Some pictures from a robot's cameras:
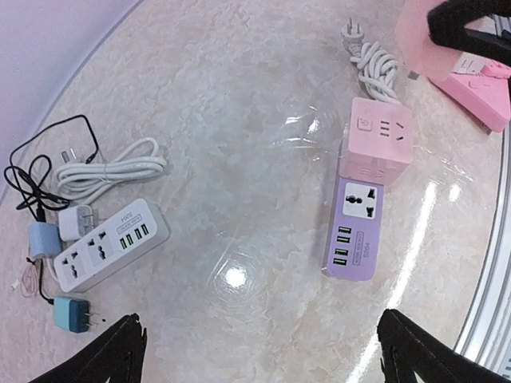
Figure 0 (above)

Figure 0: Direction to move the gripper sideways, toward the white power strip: left.
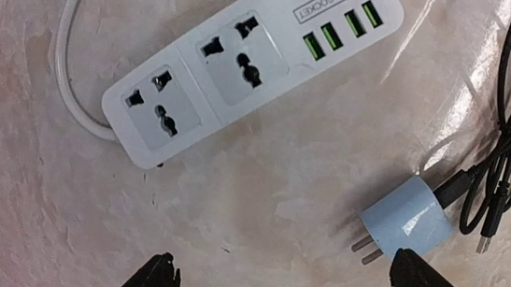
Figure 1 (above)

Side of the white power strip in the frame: right.
